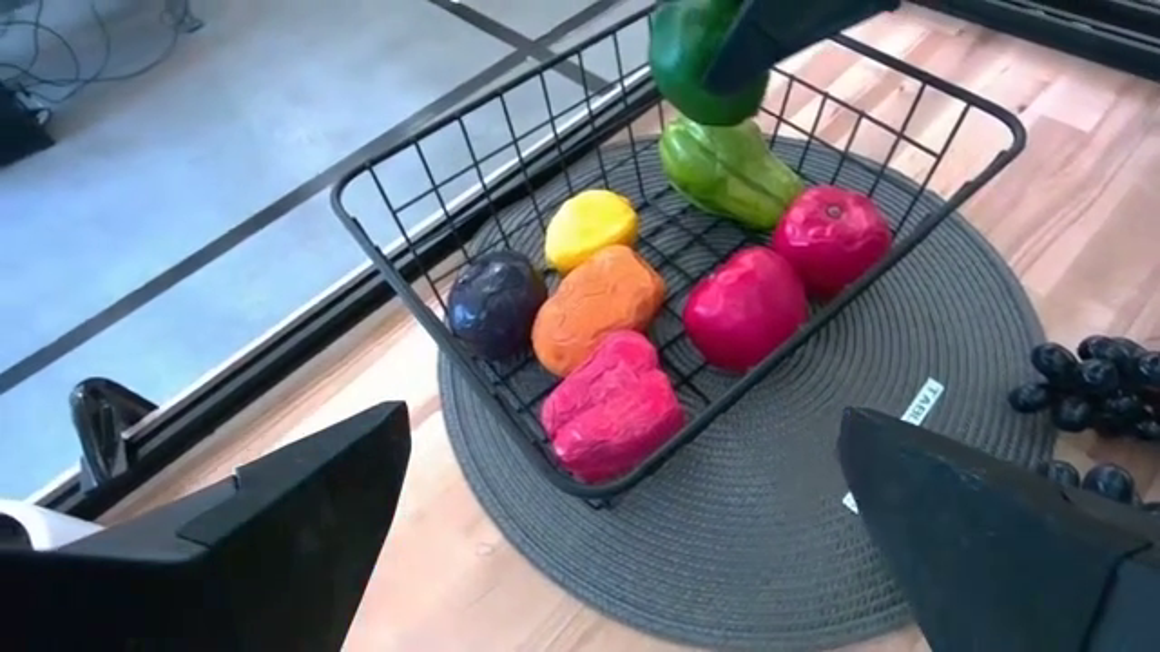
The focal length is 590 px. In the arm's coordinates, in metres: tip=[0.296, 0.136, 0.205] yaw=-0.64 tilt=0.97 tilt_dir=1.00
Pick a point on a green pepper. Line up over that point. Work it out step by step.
Green pepper: at (727, 172)
Going straight down, the gripper lands at: (650, 625)
Error right in the picture ≈ 0.066 m
Error up in the picture ≈ 0.251 m
Picture right, in the arm's axes = (cos(yaw), sin(yaw)) = (cos(-0.64), sin(-0.64)) = (0.802, -0.597)
Picture up, in the arm's axes = (-sin(yaw), cos(yaw)) = (0.597, 0.802)
Move = error right × picture right + error up × picture up = 0.066 × (0.802, -0.597) + 0.251 × (0.597, 0.802) = (0.203, 0.162) m
New position = tip + move = (0.296, 0.136) + (0.203, 0.162) = (0.499, 0.298) m
Distance to move = √(0.203² + 0.162²) = 0.260 m
Lined up before moving (within 0.02 m)? 0.260 ≥ 0.02, so no
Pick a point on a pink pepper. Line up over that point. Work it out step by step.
Pink pepper: at (613, 402)
Going straight down, the gripper lands at: (650, 625)
Error right in the picture ≈ -0.012 m
Error up in the picture ≈ 0.092 m
Picture right, in the arm's axes = (cos(yaw), sin(yaw)) = (cos(-0.64), sin(-0.64)) = (0.802, -0.597)
Picture up, in the arm's axes = (-sin(yaw), cos(yaw)) = (0.597, 0.802)
Move = error right × picture right + error up × picture up = -0.012 × (0.802, -0.597) + 0.092 × (0.597, 0.802) = (0.045, 0.081) m
New position = tip + move = (0.296, 0.136) + (0.045, 0.081) = (0.341, 0.217) m
Distance to move = √(0.045² + 0.081²) = 0.093 m
Lined up before moving (within 0.02 m)? 0.093 ≥ 0.02, so no
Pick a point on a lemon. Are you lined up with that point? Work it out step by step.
Lemon: at (593, 229)
Going straight down, the gripper lands at: (650, 625)
Error right in the picture ≈ -0.021 m
Error up in the picture ≈ 0.219 m
Picture right, in the arm's axes = (cos(yaw), sin(yaw)) = (cos(-0.64), sin(-0.64)) = (0.802, -0.597)
Picture up, in the arm's axes = (-sin(yaw), cos(yaw)) = (0.597, 0.802)
Move = error right × picture right + error up × picture up = -0.021 × (0.802, -0.597) + 0.219 × (0.597, 0.802) = (0.114, 0.188) m
New position = tip + move = (0.296, 0.136) + (0.114, 0.188) = (0.410, 0.324) m
Distance to move = √(0.114² + 0.188²) = 0.220 m
Lined up (within 0.02 m)? 0.220 ≥ 0.02, so no
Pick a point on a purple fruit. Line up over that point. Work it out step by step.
Purple fruit: at (493, 297)
Going straight down, the gripper lands at: (650, 625)
Error right in the picture ≈ -0.078 m
Error up in the picture ≈ 0.161 m
Picture right, in the arm's axes = (cos(yaw), sin(yaw)) = (cos(-0.64), sin(-0.64)) = (0.802, -0.597)
Picture up, in the arm's axes = (-sin(yaw), cos(yaw)) = (0.597, 0.802)
Move = error right × picture right + error up × picture up = -0.078 × (0.802, -0.597) + 0.161 × (0.597, 0.802) = (0.034, 0.176) m
New position = tip + move = (0.296, 0.136) + (0.034, 0.176) = (0.330, 0.312) m
Distance to move = √(0.034² + 0.176²) = 0.179 m
Lined up before moving (within 0.02 m)? 0.179 ≥ 0.02, so no
